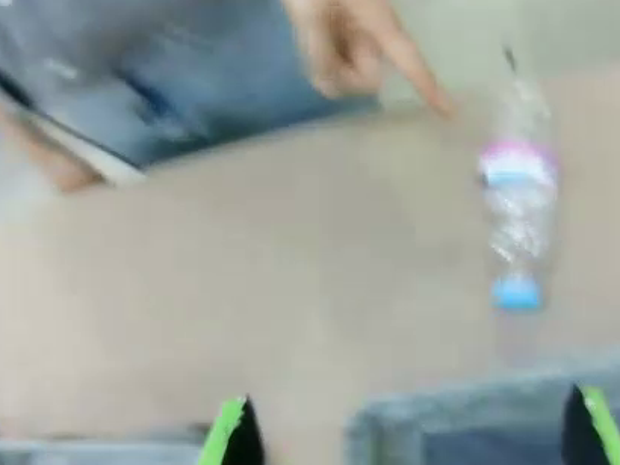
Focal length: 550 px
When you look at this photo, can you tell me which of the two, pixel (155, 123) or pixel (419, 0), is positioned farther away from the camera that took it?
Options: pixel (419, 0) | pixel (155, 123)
pixel (419, 0)
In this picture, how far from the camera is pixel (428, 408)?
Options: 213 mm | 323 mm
323 mm
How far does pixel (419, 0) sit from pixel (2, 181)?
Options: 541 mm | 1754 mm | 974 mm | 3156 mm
1754 mm
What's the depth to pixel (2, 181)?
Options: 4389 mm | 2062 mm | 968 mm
2062 mm
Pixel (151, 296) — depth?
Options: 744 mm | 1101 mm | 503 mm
503 mm
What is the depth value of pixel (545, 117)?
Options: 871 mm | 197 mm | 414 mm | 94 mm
414 mm
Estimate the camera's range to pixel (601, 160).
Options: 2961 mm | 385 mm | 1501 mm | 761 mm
385 mm
